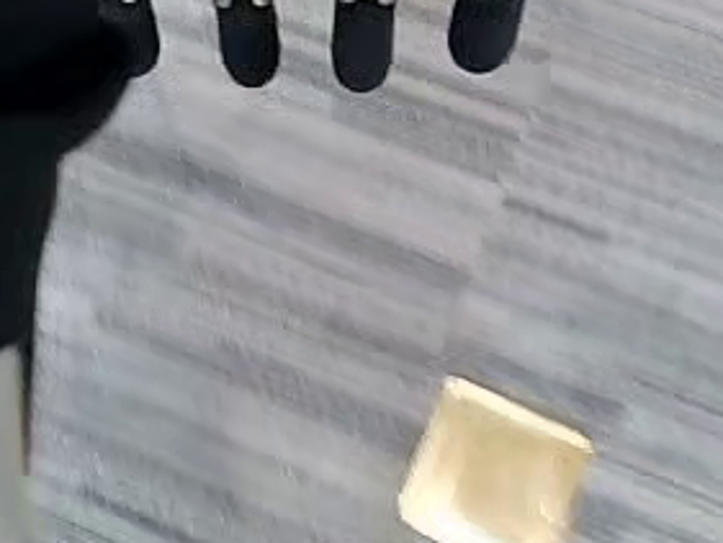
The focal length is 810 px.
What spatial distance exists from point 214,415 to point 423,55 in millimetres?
326

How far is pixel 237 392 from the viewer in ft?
1.96

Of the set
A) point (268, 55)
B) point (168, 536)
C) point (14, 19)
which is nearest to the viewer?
point (14, 19)

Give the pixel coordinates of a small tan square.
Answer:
(500, 479)

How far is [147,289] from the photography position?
0.61 m

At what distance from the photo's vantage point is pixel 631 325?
61.4 centimetres

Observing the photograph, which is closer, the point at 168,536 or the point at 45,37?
the point at 45,37

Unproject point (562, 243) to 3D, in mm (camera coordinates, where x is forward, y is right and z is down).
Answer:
(626, 151, -21)

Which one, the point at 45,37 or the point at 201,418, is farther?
the point at 201,418

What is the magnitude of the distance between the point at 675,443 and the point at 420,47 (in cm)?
35.5

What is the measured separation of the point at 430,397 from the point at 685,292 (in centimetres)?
20.1

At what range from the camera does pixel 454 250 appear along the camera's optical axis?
0.62m

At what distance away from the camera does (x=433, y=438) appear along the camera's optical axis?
60.2 cm

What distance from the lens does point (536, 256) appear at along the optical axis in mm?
625

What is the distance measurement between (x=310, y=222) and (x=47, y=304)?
0.21 m

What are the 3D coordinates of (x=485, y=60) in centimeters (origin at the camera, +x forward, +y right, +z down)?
(17.7, 2.6, -4.5)

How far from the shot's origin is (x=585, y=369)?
60.6 cm

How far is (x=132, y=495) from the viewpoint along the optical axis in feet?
1.91
